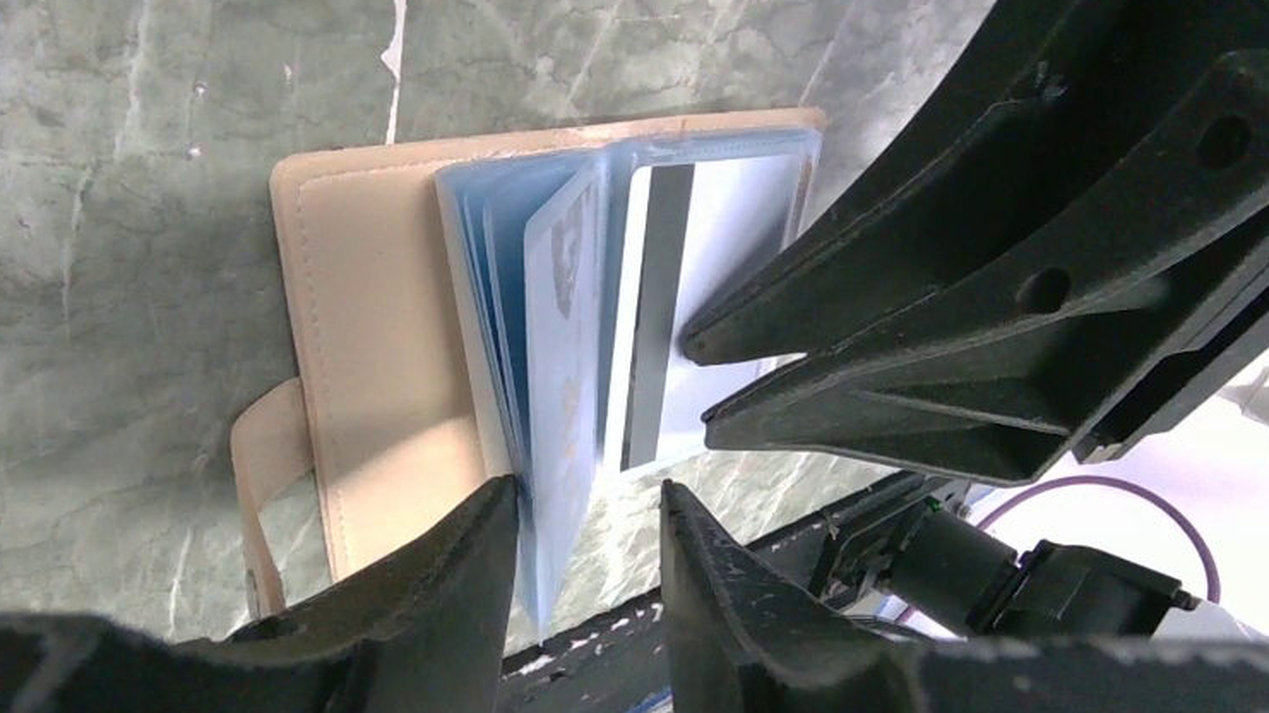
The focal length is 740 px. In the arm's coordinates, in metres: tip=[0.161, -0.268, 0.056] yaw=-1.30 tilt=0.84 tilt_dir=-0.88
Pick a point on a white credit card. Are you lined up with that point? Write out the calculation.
White credit card: at (708, 213)
Spot straight below the gripper: (486, 425)
Error right in the picture: about 0.066 m
Error up in the picture: about 0.036 m
Picture right, in the arm's axes = (cos(yaw), sin(yaw)) = (cos(-1.30), sin(-1.30)) = (0.267, -0.964)
Picture up, in the arm's axes = (-sin(yaw), cos(yaw)) = (0.964, 0.267)
Move = error right * picture right + error up * picture up = 0.066 * (0.267, -0.964) + 0.036 * (0.964, 0.267) = (0.052, -0.054) m
Goal = tip + move = (0.161, -0.268) + (0.052, -0.054) = (0.213, -0.322) m
Distance to move = sqrt(0.052^2 + (-0.054)^2) = 0.075 m
Lined up (within 0.02 m)? 0.075 >= 0.02, so no
